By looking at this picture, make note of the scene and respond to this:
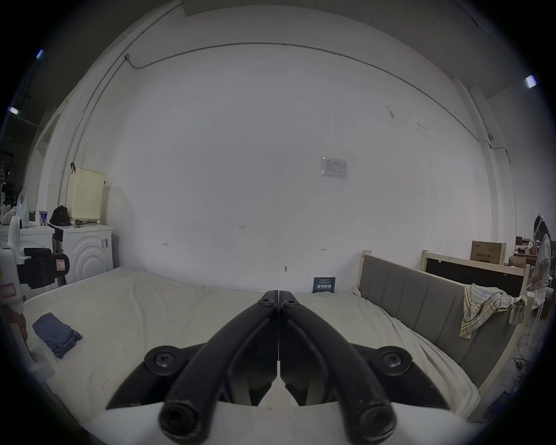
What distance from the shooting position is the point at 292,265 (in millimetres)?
1180

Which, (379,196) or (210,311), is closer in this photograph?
(210,311)

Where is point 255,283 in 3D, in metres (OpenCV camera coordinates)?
(-0.168, 0.449, 1.161)

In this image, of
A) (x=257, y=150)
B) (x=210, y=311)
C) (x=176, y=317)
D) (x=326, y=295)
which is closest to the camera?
(x=176, y=317)

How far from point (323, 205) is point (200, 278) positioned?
3.576ft

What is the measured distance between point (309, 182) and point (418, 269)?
1.432m

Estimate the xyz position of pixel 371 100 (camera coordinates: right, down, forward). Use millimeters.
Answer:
(986, -1293, 1242)

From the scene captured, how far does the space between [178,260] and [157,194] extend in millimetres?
576

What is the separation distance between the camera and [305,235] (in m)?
1.189

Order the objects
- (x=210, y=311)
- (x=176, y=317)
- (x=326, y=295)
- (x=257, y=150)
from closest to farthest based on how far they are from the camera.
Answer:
(x=176, y=317) → (x=210, y=311) → (x=326, y=295) → (x=257, y=150)

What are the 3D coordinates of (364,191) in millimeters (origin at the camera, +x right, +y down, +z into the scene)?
(708, -259, 1221)

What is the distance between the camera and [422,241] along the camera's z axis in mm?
1250

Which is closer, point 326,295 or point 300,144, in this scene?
point 326,295

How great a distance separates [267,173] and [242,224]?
42.0cm

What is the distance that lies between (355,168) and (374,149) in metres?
0.317

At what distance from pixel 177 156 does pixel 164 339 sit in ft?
4.243

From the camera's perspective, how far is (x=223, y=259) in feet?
3.777

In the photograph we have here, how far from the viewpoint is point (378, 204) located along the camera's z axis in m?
1.227

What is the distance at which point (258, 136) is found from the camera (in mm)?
1180

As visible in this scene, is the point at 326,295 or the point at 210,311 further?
the point at 326,295

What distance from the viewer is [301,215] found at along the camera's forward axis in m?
1.190

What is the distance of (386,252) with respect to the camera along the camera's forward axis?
48.26 inches

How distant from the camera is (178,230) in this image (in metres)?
1.136
